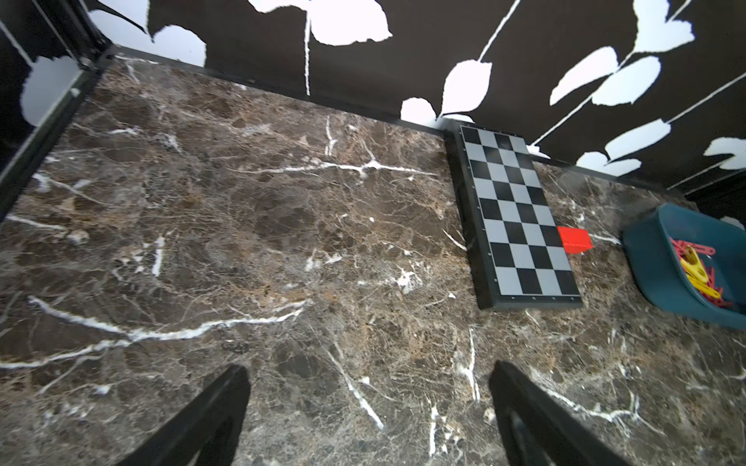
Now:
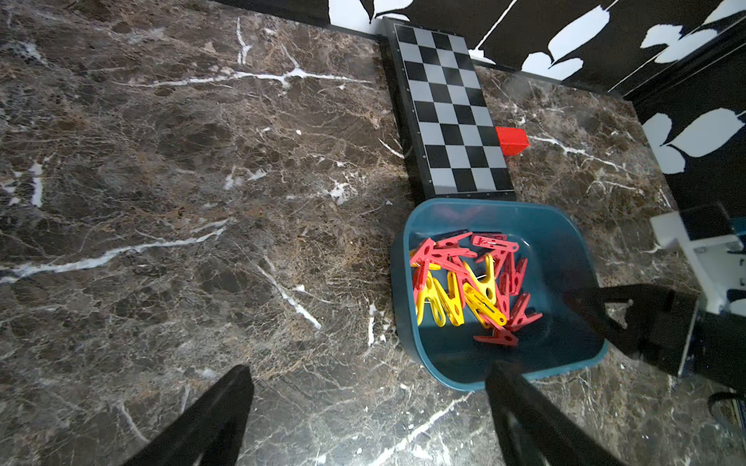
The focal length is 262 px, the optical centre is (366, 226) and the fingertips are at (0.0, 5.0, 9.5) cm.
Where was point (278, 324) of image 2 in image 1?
[343, 418]
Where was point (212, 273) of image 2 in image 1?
[287, 355]
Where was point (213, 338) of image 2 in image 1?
[282, 426]
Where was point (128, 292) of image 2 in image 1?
[215, 367]
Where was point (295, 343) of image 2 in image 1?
[357, 442]
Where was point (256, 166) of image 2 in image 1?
[333, 250]
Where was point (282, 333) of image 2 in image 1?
[346, 429]
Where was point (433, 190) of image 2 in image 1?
[498, 289]
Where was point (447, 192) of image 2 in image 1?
[512, 292]
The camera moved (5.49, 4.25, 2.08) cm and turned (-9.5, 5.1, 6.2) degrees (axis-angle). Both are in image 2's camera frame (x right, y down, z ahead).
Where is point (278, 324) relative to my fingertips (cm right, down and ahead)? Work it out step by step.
Match in image 1: (343, 418)
Lens distortion: small
Corrected for the turn = (343, 418) rotated by (9.5, -5.1, -6.2) degrees = (340, 362)
Disparity in x = 340 − 278 = 62 px
Pixels from centre = 340 − 366 = -26 px
Depth = (focal length × move right − pixels from centre × move ahead) / disparity = (262 × 5.49 − (-26) × 2.08) / 62 = (1438.38 − (-54.08)) / 62 = 1492.46 / 62 = 24.1 cm
Right of the camera ≈ -8.0 cm
Down from the camera ≈ 8.4 cm
From the fingertips = (right, down, depth) − fingertips = (-8.0, 8.4, 24.1) − (0.0, 5.0, 9.5) = (-8.0, 3.4, 14.6) cm
If I closed now, would that point be between the fingertips? no
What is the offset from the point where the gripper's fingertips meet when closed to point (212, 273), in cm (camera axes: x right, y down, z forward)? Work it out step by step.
Match in image 1: (287, 355)
Lens distortion: small
Corrected for the turn = (287, 355) rotated by (9.5, -5.1, -6.2) degrees = (279, 316)
Disparity in x = 279 − 212 = 67 px
Pixels from centre = 279 − 366 = -87 px
Depth = (focal length × move right − pixels from centre × move ahead) / disparity = (262 × 5.49 − (-87) × 2.08) / 67 = (1438.38 − (-180.96)) / 67 = 1619.34 / 67 = 24.2 cm
Right of the camera ≈ -14.2 cm
Down from the camera ≈ 4.1 cm
From the fingertips = (right, down, depth) − fingertips = (-14.2, 4.1, 24.2) − (0.0, 5.0, 9.5) = (-14.2, -0.9, 14.7) cm
If I closed now, would that point be between the fingertips? no
